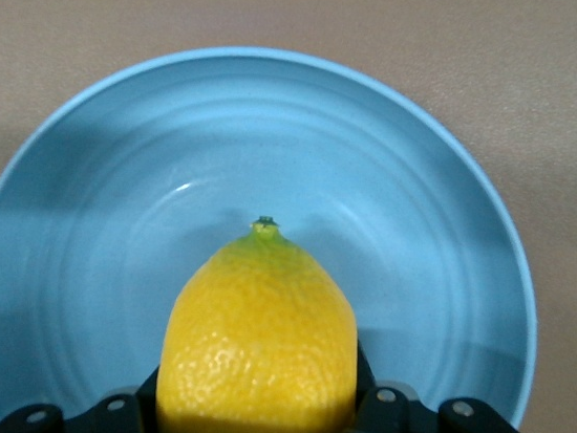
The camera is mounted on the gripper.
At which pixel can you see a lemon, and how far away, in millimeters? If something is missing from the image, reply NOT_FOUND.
(258, 353), 96 millimeters

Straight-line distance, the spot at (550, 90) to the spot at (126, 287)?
176 millimeters

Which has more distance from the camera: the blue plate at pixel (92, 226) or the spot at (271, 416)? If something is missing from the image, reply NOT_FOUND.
the blue plate at pixel (92, 226)

